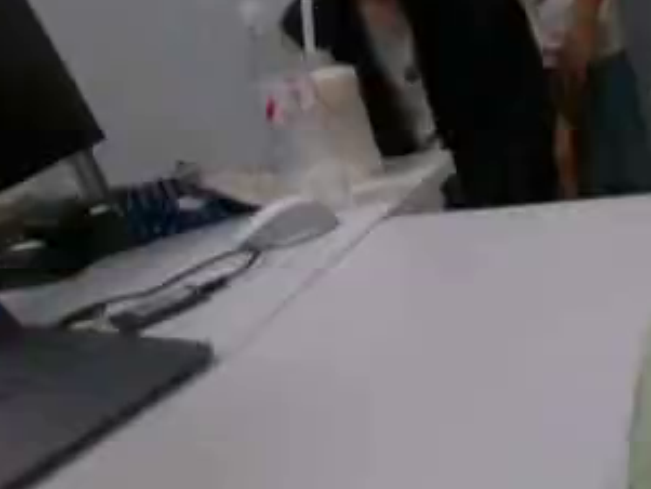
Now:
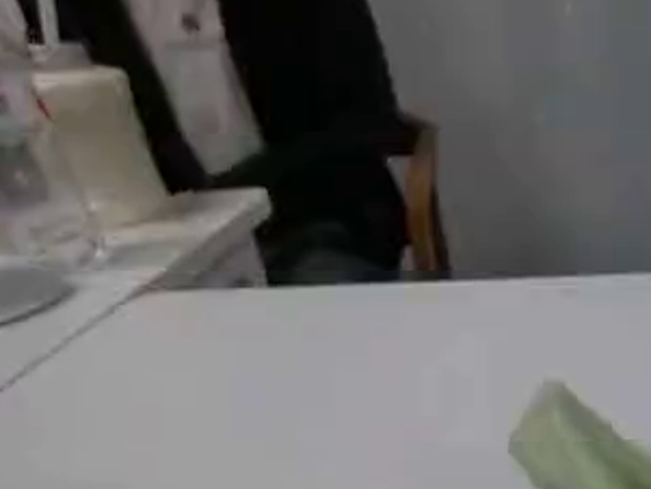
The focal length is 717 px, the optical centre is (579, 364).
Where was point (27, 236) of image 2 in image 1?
[308, 185]
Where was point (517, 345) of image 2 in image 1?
[649, 231]
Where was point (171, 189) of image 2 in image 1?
[384, 155]
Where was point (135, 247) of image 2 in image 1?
[367, 193]
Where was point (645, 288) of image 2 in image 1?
out of view
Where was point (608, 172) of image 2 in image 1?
out of view
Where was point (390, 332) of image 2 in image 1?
[561, 229]
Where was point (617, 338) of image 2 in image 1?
out of view
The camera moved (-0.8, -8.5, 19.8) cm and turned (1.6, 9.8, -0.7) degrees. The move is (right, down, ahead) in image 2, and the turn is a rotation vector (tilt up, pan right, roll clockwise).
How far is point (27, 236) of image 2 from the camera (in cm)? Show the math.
Same point in image 1: (308, 185)
Lens distortion: too large to triangulate
Estimated depth ≈ 56.0 cm
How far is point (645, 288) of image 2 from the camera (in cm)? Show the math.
Same point in image 1: out of view, so can't triangulate
Estimated depth ≈ 48.7 cm
